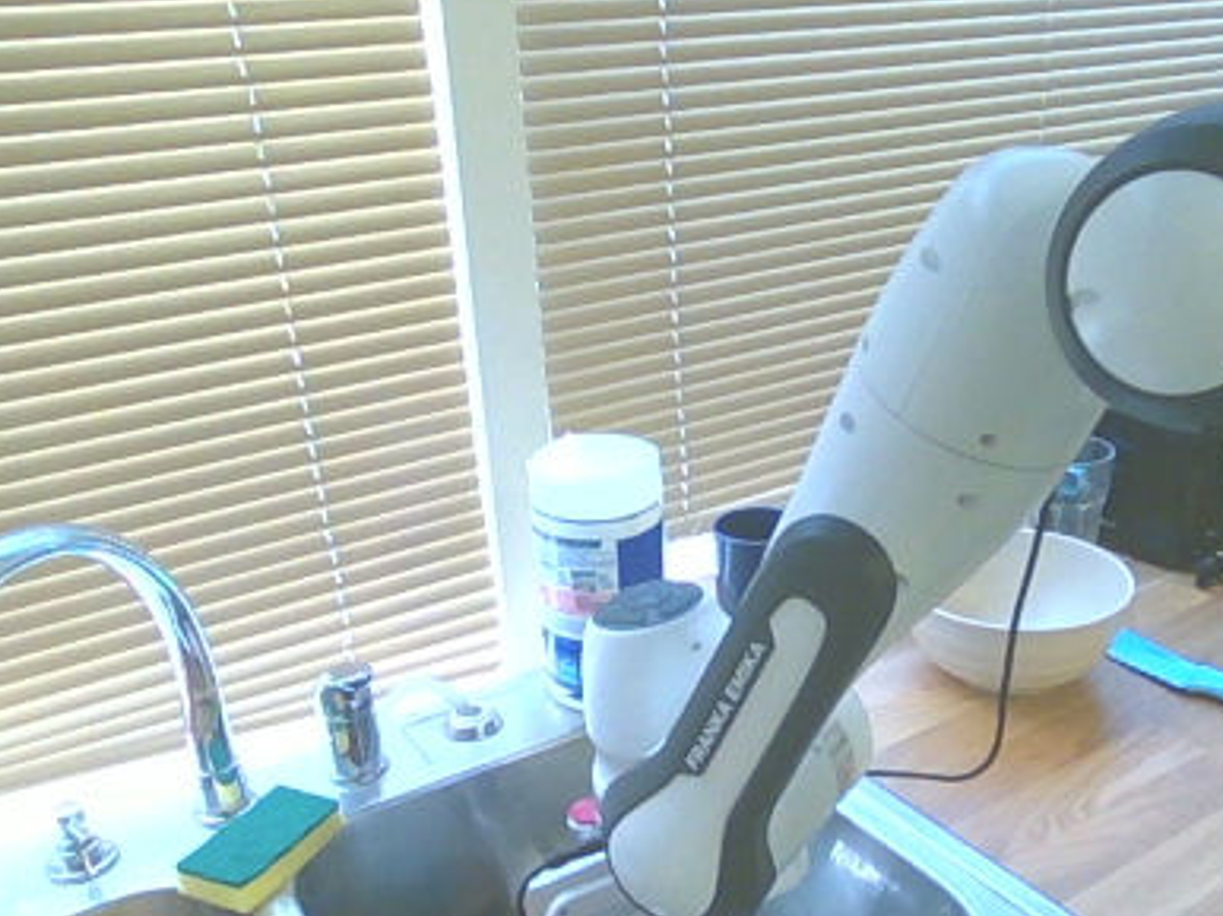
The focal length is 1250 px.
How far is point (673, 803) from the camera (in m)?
0.62
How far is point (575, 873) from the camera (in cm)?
78.5
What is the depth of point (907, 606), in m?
0.55
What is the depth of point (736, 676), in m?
0.58
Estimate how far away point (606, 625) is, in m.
0.72
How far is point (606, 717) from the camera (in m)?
0.73
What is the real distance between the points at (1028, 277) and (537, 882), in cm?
47.8
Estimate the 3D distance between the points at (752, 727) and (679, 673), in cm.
13.7
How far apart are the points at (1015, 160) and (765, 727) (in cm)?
26.8
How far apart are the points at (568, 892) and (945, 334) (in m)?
0.44
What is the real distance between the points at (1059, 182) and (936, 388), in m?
0.09
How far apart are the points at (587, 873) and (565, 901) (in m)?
0.03
